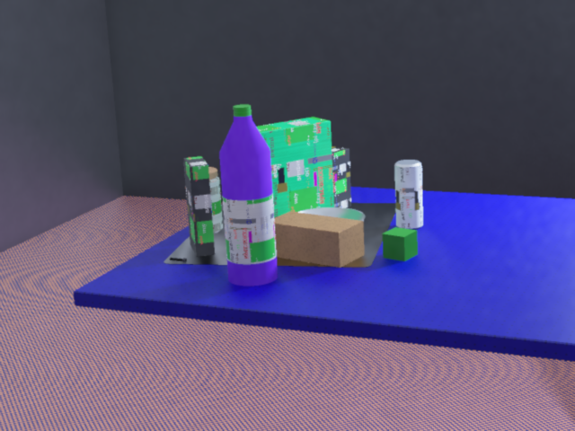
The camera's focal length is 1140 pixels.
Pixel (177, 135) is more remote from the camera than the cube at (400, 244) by 413 cm.
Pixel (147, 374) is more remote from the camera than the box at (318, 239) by 190 cm.
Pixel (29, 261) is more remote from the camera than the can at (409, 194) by 309 cm.
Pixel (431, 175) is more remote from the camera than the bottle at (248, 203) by 370 cm.
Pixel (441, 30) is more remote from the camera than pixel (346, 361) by 144 cm.
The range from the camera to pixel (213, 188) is 230 cm.
